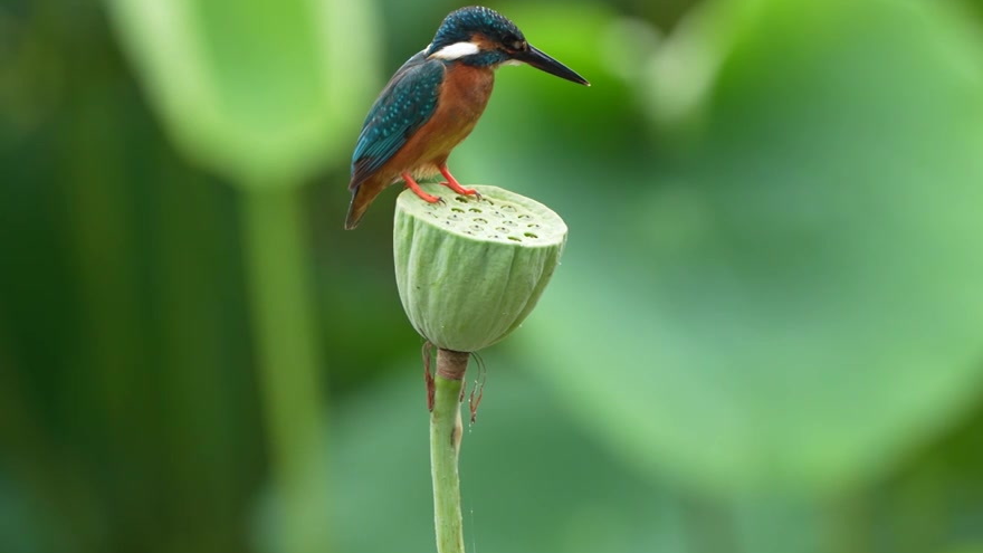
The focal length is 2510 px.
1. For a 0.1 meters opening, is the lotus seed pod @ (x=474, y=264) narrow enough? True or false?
True
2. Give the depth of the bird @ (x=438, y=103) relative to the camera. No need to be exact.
About 1.22 meters
